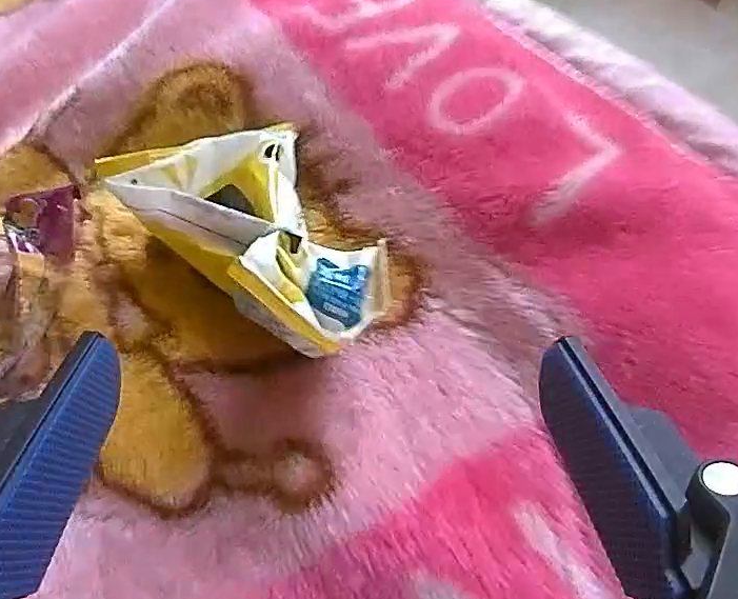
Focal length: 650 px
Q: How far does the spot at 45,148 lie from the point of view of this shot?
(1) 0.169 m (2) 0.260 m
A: (2) 0.260 m
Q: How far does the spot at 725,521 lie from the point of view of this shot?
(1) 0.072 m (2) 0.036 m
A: (1) 0.072 m
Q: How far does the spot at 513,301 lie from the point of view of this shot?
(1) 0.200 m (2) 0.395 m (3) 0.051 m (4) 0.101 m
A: (1) 0.200 m
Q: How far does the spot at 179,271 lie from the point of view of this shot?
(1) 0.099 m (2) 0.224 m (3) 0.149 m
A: (2) 0.224 m
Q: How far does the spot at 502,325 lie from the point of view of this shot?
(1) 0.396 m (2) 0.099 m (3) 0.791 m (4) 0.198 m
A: (4) 0.198 m
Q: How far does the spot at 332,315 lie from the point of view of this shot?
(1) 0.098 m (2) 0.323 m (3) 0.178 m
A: (3) 0.178 m
